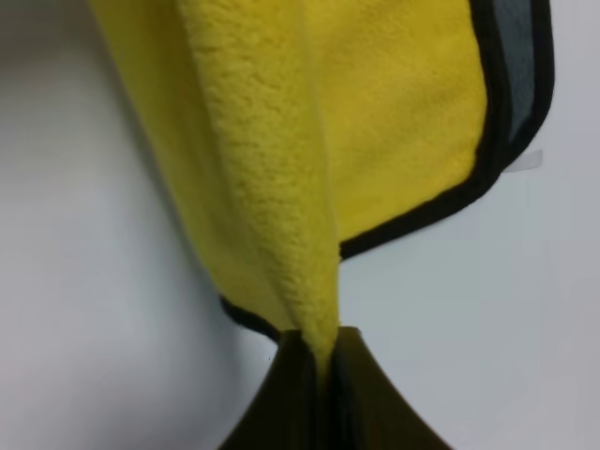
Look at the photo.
Input: Tell me the distance from the viewpoint to the spot at pixel (410, 310). [centimetres]
Output: ~28.1cm.
Input: Tell me the distance from the viewpoint to the spot at pixel (437, 205). [centimetres]
Output: ~25.2cm.
Input: Is the spot at pixel (93, 172) nearer to the camera than the spot at pixel (234, 395), or the other way round?
Output: The spot at pixel (93, 172).
Input: What's the distance to the spot at pixel (76, 285) from the camera position (centimetres)?
Output: ~23.3cm.
